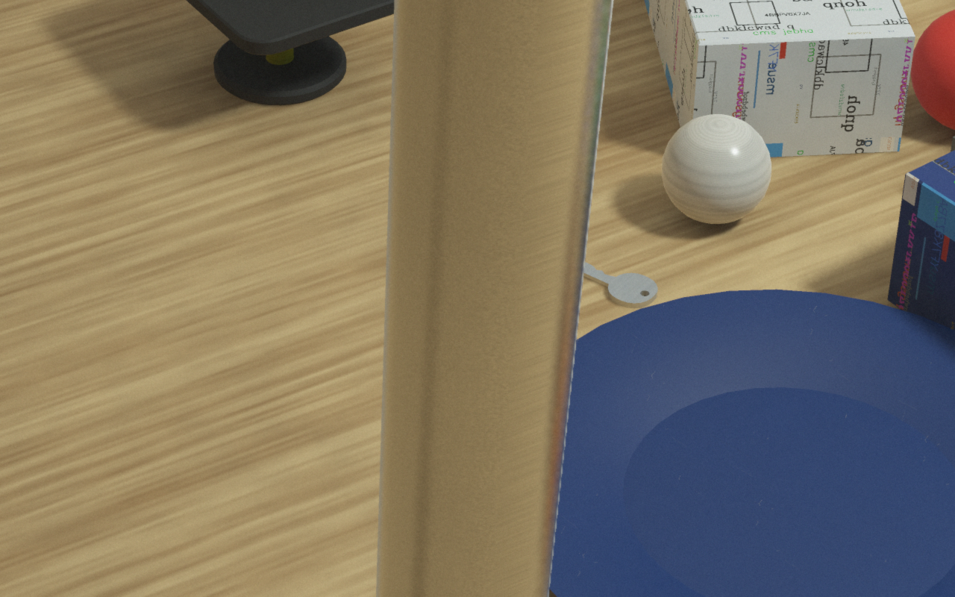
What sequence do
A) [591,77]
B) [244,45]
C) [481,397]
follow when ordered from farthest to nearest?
1. [244,45]
2. [481,397]
3. [591,77]

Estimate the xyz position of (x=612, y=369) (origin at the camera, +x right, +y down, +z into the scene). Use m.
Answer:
(0.055, 0.029, 1.002)

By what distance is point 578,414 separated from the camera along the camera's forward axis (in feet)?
3.218

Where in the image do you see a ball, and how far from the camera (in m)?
[716,169], 1.071 m

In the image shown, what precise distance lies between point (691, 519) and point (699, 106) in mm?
250

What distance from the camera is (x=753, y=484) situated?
3.152ft

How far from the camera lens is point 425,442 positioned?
20.47 inches

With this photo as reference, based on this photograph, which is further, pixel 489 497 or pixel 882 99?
pixel 882 99

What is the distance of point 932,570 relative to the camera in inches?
36.37

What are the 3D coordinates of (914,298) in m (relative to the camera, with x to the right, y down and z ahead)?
(0.186, 0.000, 1.045)

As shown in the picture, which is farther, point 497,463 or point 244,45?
point 244,45

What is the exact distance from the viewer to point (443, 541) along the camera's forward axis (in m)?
0.539

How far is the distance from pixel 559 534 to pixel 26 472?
215mm

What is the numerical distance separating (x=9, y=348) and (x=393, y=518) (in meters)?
0.515

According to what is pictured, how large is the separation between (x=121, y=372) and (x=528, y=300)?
1.814 feet

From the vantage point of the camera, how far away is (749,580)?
0.918 m

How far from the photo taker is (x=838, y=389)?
1006 millimetres

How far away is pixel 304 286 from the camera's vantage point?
1065 millimetres
